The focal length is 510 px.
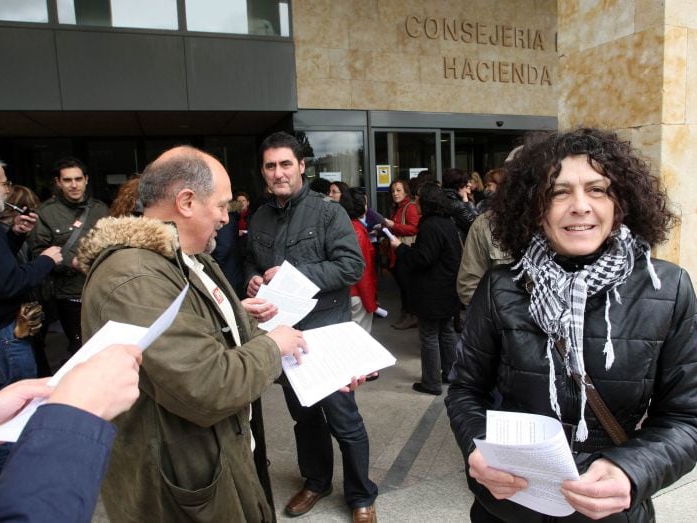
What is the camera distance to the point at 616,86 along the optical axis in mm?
2613

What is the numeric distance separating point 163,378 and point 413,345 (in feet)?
16.6

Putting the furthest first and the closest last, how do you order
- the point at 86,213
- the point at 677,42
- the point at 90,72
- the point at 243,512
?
the point at 90,72
the point at 86,213
the point at 677,42
the point at 243,512

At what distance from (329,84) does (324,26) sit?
0.90 metres

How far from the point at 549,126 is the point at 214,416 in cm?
1023

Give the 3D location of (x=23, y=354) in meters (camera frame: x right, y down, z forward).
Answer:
(-1.76, 0.50, 2.74)

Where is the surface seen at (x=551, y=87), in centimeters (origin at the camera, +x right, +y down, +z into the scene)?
(402, -345, 1023)

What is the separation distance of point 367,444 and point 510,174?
1.80 m

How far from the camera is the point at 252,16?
314 inches

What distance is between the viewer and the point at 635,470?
1289 mm

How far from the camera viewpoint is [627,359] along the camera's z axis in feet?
4.70

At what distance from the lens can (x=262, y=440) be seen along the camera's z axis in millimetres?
2197

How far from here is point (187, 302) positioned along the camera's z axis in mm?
1633

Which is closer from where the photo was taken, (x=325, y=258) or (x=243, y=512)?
(x=243, y=512)

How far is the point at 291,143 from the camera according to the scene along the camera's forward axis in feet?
10.4

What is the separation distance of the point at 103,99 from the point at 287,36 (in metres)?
2.97

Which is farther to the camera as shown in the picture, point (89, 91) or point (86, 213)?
point (89, 91)

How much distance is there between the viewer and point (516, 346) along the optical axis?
5.07ft

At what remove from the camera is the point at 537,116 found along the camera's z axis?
1014 cm

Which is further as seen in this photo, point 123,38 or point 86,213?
point 123,38

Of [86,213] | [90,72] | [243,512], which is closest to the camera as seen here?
[243,512]

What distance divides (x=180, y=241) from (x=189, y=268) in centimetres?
15

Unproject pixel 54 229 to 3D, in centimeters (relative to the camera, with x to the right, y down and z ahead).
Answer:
(-233, -25, 402)
